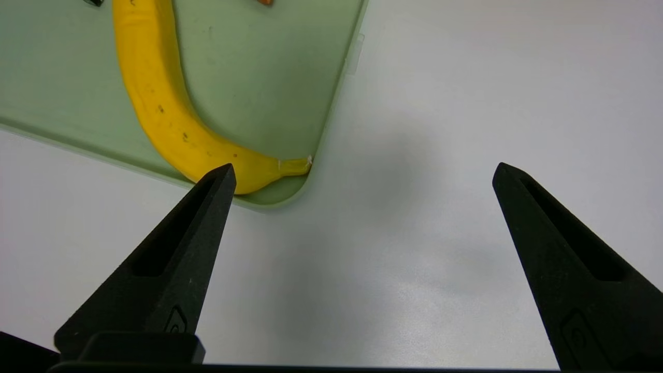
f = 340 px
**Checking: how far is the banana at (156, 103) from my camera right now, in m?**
0.205m.

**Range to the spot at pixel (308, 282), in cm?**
22.9cm.

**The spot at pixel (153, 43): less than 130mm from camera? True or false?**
False.

